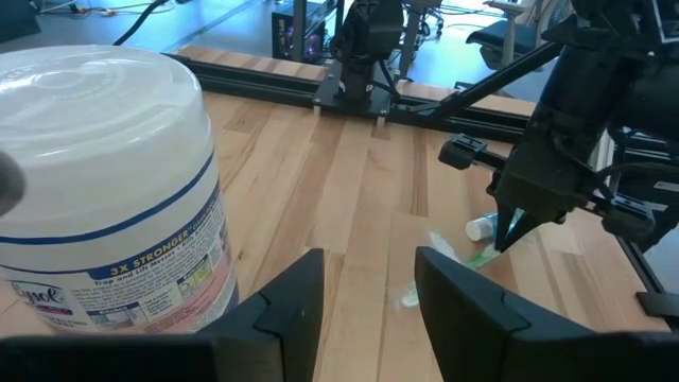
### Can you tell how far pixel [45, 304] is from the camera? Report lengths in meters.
Approx. 0.148 m

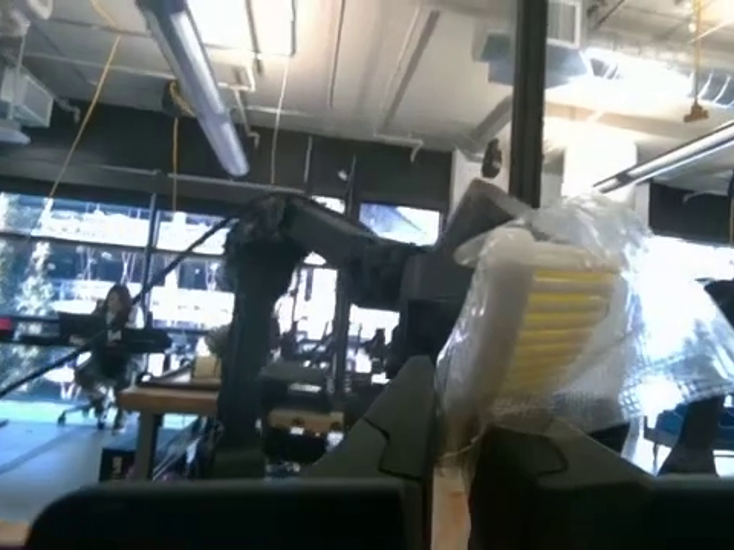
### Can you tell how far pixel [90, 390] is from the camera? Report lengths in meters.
Approx. 4.073 m

